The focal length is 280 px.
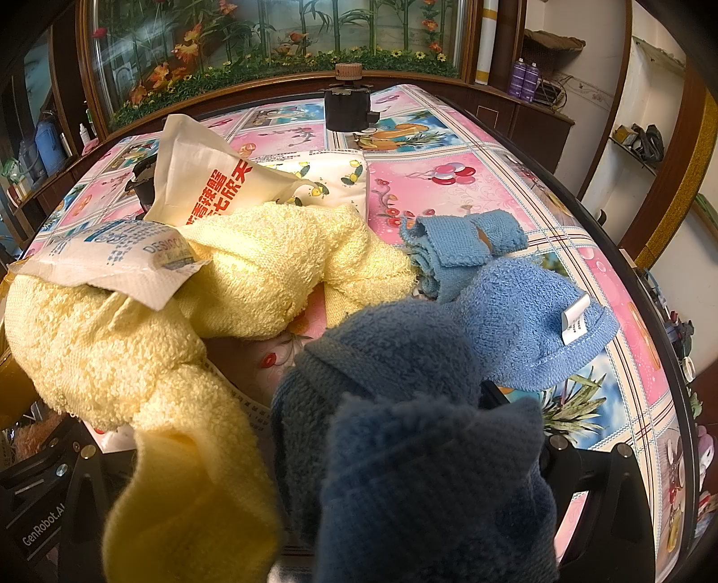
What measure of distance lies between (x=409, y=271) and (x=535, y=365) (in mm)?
78

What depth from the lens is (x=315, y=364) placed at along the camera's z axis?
6.6 centimetres

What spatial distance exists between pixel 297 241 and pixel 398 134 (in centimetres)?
25.4

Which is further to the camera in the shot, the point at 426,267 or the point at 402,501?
the point at 426,267

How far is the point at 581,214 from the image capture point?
0.183 metres

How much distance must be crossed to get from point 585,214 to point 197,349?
0.302 metres

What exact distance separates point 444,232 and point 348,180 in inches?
2.11

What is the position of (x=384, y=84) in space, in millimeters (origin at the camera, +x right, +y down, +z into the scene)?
(119, -903, 871)

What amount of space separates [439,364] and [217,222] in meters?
0.095

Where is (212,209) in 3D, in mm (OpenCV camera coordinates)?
(-62, -41, 103)

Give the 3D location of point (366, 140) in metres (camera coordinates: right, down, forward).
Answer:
(0.012, -0.183, 0.271)

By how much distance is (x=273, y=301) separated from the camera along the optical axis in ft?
0.329

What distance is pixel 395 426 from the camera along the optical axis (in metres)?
0.049

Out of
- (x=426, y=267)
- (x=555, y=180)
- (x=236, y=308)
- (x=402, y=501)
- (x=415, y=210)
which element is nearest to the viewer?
(x=402, y=501)

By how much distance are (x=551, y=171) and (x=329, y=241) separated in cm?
159.7

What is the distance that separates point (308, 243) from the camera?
108mm

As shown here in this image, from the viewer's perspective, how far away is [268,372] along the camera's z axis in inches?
4.56

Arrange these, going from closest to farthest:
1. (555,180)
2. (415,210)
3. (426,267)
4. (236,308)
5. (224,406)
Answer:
(224,406)
(236,308)
(426,267)
(415,210)
(555,180)

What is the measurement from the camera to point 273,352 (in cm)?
12.2

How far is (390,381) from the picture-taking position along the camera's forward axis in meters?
0.062

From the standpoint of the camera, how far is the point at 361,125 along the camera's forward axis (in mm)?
288

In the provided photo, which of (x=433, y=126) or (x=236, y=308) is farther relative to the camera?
(x=433, y=126)

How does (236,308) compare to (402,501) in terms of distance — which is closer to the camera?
(402,501)
